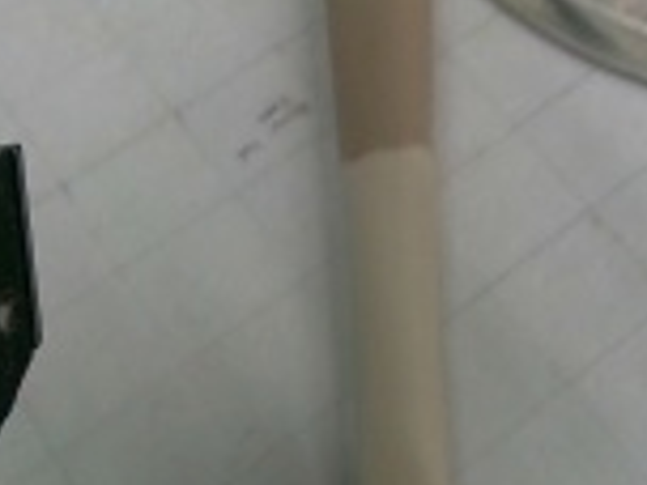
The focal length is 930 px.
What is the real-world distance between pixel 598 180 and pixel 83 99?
93 millimetres

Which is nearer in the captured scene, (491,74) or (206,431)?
(206,431)

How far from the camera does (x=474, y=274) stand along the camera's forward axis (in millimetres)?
155

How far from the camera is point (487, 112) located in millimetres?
165

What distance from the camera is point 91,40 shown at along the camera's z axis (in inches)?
6.69

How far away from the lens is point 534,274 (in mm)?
156

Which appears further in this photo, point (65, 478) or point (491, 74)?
point (491, 74)

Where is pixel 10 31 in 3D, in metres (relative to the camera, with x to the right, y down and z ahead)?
(-0.060, -0.040, 0.171)

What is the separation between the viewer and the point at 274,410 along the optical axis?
0.481ft

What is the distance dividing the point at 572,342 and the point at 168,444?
6.6 centimetres

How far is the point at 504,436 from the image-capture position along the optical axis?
14.5 cm

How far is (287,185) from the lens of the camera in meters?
0.159

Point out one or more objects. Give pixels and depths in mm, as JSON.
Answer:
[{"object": "spatula", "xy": [397, 270], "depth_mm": 148}]

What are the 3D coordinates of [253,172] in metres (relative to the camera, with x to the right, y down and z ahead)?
(-0.012, -0.012, 0.160)

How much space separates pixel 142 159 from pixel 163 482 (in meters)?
0.055

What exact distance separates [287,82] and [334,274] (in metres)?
0.037

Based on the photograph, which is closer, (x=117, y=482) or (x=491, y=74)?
(x=117, y=482)

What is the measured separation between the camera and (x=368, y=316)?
146 mm
